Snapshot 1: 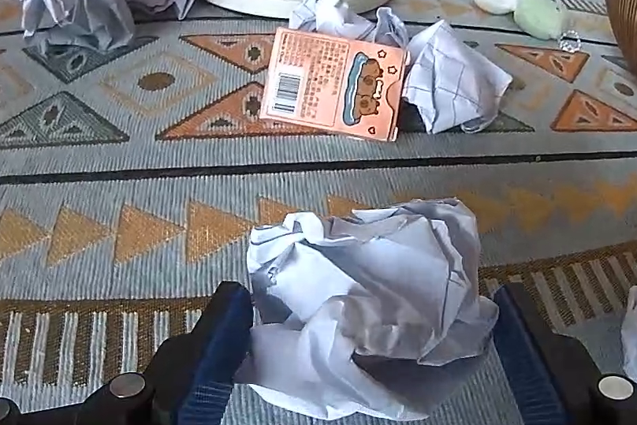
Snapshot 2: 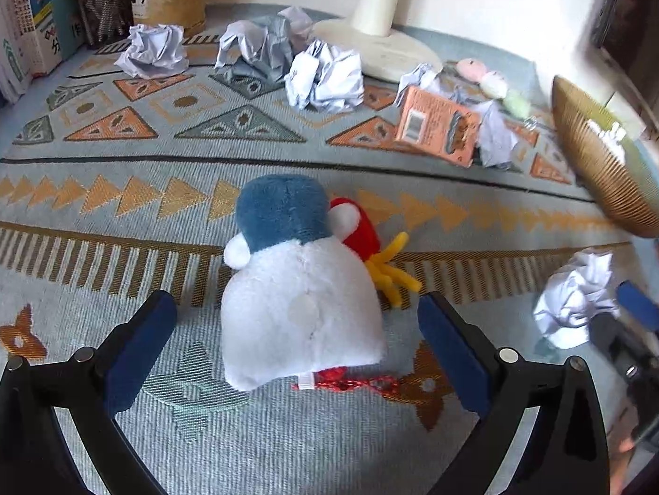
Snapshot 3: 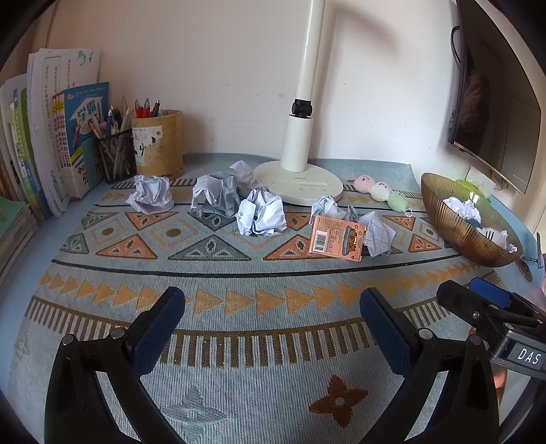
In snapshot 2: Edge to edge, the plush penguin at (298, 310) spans 4.7 cm.
